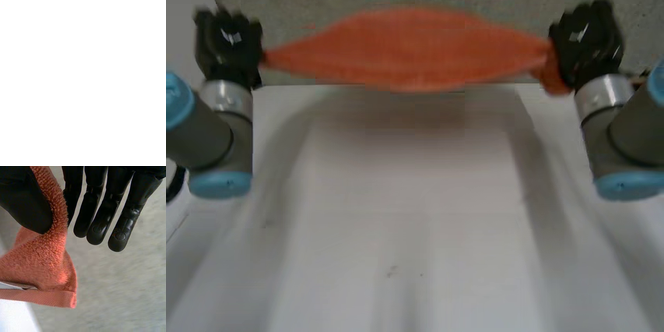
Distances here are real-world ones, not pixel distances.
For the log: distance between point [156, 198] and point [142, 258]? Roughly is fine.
approximately 26 centimeters
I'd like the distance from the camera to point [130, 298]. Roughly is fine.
approximately 59 centimeters
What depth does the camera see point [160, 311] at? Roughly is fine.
approximately 60 centimeters
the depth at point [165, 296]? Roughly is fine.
approximately 60 centimeters
